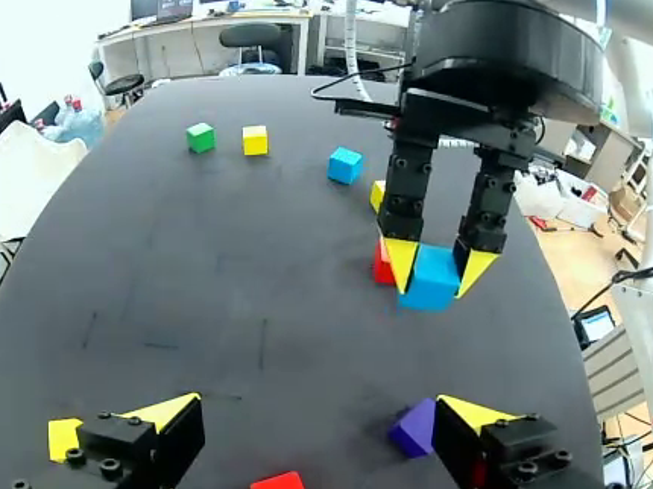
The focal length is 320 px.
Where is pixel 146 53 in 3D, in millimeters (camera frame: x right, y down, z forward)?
(-1717, -1946, 2374)

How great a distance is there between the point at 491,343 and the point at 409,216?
17.4cm

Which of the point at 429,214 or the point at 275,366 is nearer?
the point at 275,366

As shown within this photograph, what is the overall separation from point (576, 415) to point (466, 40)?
1.064ft

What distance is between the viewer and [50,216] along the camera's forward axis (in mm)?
315

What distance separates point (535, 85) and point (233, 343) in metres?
0.248

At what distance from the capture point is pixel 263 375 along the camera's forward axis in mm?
221

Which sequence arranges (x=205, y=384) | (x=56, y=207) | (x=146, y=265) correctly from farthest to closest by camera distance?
(x=56, y=207), (x=146, y=265), (x=205, y=384)

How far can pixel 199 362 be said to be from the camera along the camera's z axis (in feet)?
0.726

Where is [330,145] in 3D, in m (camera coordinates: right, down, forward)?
(0.006, -0.143, 0.445)

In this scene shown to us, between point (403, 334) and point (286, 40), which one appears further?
point (286, 40)

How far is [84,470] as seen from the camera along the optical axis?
1.70 inches

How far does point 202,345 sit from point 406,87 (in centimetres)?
22.7

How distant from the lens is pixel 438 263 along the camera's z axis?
0.185m

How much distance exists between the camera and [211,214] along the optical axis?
0.331 m

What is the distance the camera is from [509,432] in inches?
2.34

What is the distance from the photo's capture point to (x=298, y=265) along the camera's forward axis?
0.295 metres

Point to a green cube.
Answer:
(199,135)
